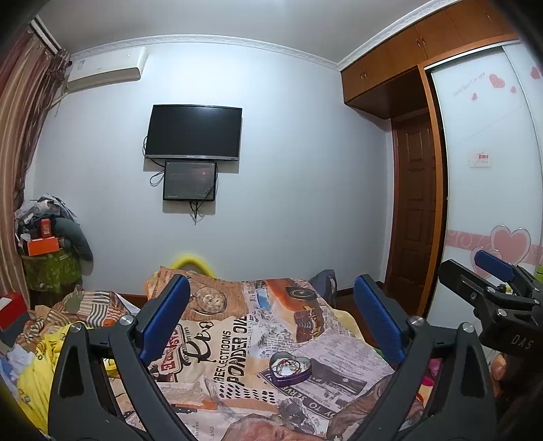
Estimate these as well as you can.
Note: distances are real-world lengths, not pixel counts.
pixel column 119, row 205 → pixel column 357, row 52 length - 256 centimeters.
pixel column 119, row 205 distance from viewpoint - 130 centimeters.
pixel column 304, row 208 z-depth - 180 centimeters.
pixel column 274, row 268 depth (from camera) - 175 centimeters.
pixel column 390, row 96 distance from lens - 149 centimeters.
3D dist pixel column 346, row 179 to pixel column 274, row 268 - 108 centimeters.
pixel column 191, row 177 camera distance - 141 centimeters.
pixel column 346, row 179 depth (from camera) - 192 centimeters.
